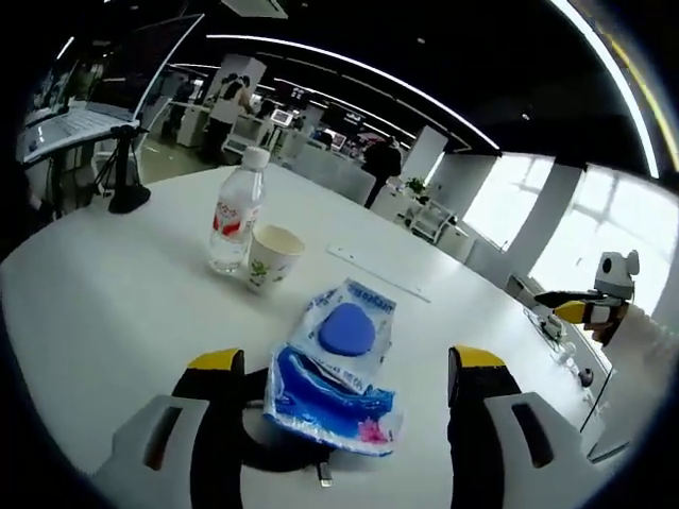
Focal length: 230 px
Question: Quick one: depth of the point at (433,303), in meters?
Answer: Depth: 0.521 m.

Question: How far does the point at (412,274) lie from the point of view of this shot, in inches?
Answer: Maybe 24.5 in.

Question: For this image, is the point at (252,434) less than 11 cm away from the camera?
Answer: No.

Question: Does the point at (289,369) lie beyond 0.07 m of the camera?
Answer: Yes.

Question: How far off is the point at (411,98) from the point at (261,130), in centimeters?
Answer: Roughly 367.8 cm.

